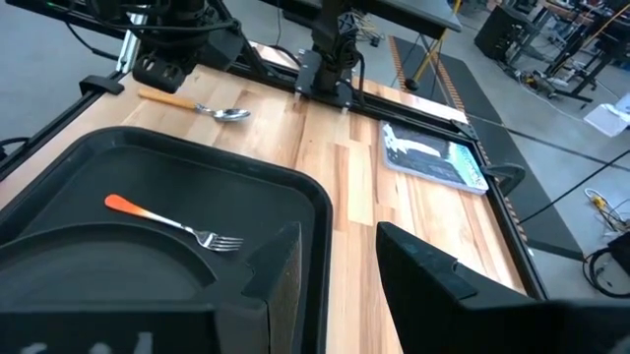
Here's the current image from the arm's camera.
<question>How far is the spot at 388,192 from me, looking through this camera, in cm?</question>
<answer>About 54.9 centimetres from the camera.</answer>
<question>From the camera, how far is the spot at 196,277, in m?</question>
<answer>Roughly 0.330 metres from the viewpoint.</answer>
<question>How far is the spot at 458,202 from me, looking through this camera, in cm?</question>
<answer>I'd estimate 58.8 centimetres.</answer>
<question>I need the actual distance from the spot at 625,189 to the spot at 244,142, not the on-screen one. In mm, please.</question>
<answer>3792 millimetres</answer>
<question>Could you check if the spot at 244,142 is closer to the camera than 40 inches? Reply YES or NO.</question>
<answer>YES</answer>
